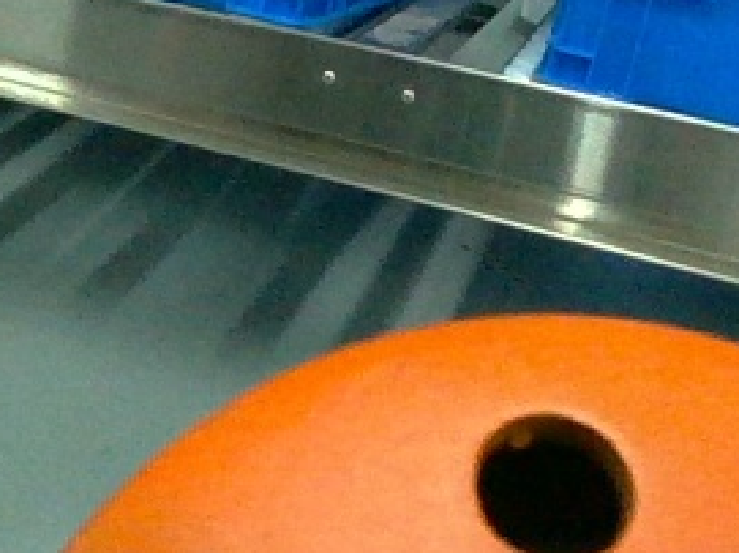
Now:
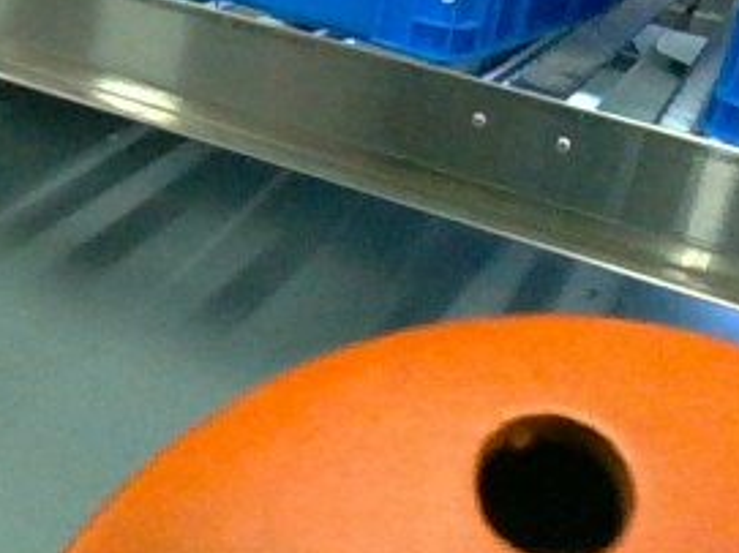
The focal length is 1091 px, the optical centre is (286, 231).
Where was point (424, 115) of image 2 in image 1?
[277, 76]
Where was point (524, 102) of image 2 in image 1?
[370, 57]
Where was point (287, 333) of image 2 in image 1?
[170, 303]
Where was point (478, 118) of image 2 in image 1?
[328, 76]
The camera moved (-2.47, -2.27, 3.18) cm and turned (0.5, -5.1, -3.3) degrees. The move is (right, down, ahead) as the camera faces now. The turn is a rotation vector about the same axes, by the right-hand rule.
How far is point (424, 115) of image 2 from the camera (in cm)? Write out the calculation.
Same point in image 1: (277, 76)
Lens distortion: small
With the camera's turn undone = (277, 76) rotated by (-0.5, 5.1, 3.3) degrees = (383, 88)
Disparity in x = 383 - 424 = -41 px
Pixels from centre = 383 - 286 = 97 px
Depth = (focal length * move right - pixels from centre * move ahead) / disparity = (1091 * (-2.47) - 97 * 3.18) / (-41) = (-2694.77 - 308.46) / (-41) = -3003.23 / (-41) = 73.2 cm
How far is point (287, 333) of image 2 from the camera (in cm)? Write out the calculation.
Same point in image 1: (170, 303)
Lens distortion: small
With the camera's turn undone = (170, 303) rotated by (-0.5, 5.1, 3.3) degrees = (263, 308)
Disparity in y = 308 - 333 = -25 px
Pixels from centre = 308 - 231 = 77 px
Depth = (focal length * move down - pixels from centre * move ahead) / disparity = (1091 * (-2.27) - 77 * 3.18) / (-25) = (-2476.57 - 244.86) / (-25) = -2721.43 / (-25) = 108.9 cm
